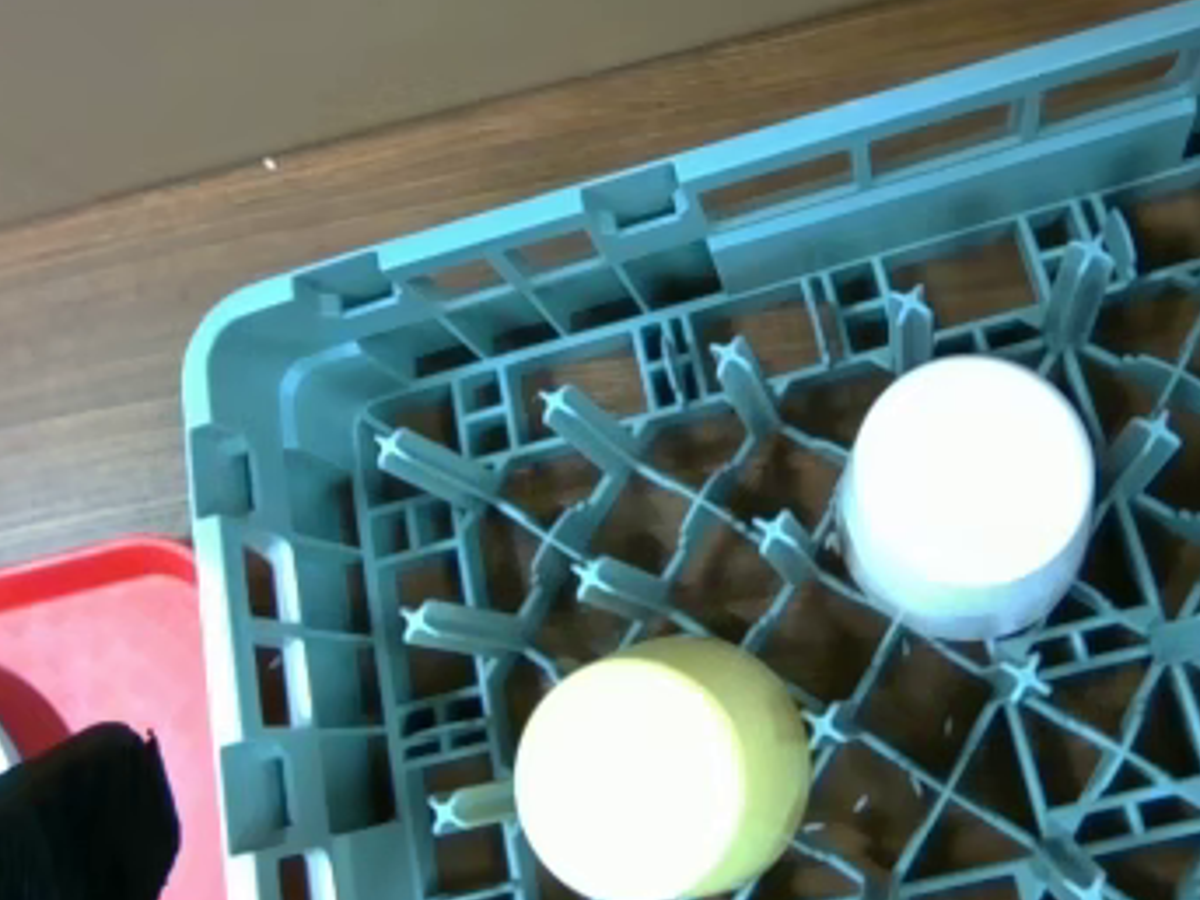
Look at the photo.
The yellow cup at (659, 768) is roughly 0.081 meters across.
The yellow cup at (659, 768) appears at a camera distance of 0.270 meters.
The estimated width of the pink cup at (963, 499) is 0.060 meters.
